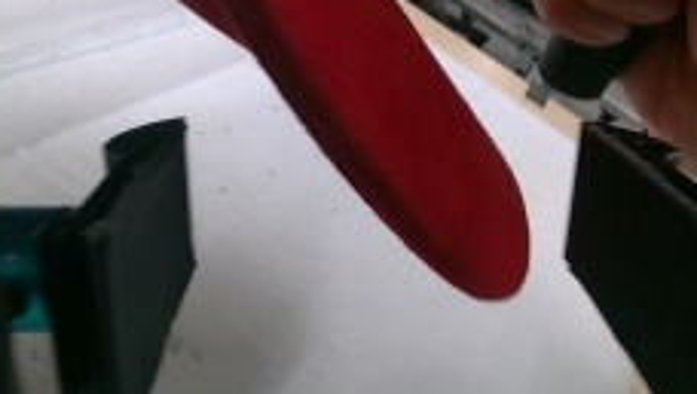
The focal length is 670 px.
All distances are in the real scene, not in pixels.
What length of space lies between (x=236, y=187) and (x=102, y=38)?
0.376 ft

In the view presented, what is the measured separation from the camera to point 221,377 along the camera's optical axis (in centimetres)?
22.6

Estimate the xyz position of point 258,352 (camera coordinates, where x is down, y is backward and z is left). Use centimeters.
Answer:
(5.5, -24.1, 3.2)

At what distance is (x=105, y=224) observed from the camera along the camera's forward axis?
77mm

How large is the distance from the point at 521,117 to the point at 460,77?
5.5cm

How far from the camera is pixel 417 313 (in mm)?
295

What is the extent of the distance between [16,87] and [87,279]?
0.238 m

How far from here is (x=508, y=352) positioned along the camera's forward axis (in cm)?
30.6

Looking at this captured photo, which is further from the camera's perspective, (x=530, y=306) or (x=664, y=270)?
(x=530, y=306)

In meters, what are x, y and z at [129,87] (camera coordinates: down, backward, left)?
(-0.053, -0.314, 0.106)

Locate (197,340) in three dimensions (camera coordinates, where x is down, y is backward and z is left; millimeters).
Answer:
(49, -232, 52)

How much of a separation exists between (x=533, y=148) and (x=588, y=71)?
10.71 inches

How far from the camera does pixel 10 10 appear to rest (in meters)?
0.281

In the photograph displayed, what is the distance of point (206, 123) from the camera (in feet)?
1.059

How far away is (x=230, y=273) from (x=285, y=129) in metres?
0.112

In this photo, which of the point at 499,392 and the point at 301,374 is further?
the point at 499,392

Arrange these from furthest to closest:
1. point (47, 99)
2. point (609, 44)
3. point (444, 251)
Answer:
point (47, 99), point (609, 44), point (444, 251)

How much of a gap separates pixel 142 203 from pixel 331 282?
0.199 m

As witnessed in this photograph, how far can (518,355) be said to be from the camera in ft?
1.005

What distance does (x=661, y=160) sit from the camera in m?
0.096

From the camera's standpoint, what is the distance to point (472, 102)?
492mm

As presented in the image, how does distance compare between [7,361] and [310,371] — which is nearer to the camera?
[7,361]

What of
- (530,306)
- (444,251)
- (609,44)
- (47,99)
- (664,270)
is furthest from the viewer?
(530,306)
